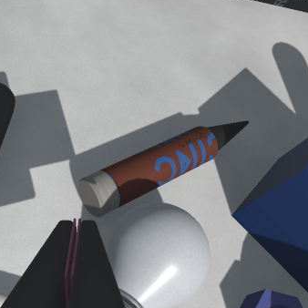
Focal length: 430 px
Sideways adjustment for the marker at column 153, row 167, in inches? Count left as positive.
-1.0
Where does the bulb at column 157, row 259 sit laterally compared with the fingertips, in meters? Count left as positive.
-0.024
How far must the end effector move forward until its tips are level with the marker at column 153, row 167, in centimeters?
6.3
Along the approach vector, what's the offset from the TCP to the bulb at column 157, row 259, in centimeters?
1.7
